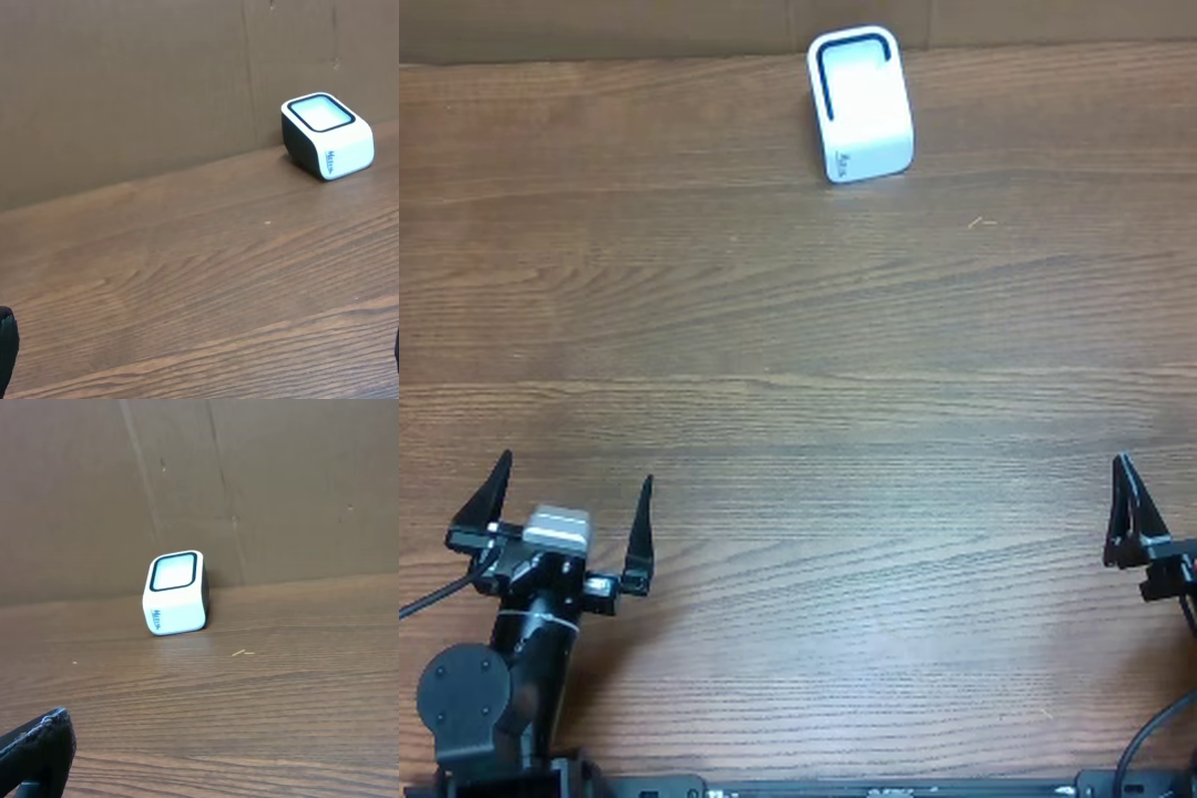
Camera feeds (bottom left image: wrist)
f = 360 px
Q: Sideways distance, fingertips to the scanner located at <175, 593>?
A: Roughly 10.5 centimeters left for the scanner located at <175, 593>.
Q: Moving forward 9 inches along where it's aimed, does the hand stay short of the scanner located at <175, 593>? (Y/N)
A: Y
